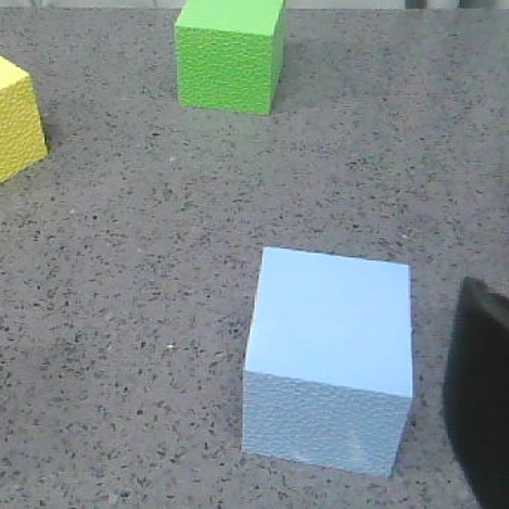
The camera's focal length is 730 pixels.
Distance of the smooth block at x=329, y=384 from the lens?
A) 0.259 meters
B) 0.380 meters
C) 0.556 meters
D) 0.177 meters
A) 0.259 meters
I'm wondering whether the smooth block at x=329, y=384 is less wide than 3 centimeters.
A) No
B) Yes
A) No
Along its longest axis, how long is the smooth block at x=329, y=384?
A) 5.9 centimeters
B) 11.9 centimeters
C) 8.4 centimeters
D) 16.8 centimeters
C) 8.4 centimeters
